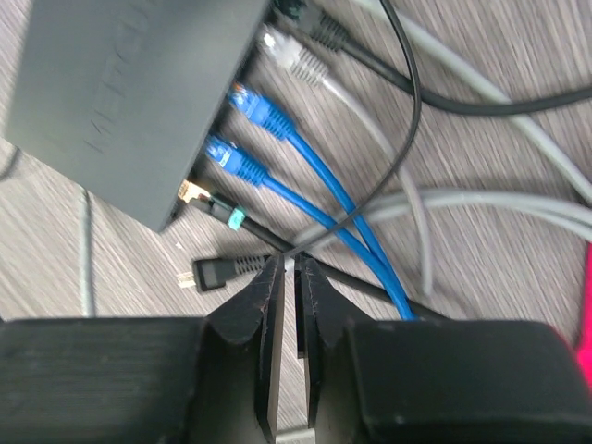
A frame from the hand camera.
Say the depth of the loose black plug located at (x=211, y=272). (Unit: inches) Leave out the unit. 7.9
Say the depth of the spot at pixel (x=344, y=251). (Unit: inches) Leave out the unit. 8.1
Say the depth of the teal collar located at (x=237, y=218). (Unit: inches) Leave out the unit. 7.5
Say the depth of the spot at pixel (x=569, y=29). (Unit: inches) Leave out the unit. 6.0
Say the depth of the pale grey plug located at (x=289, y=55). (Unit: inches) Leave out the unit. 6.3
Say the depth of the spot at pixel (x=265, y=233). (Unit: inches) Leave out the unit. 7.8
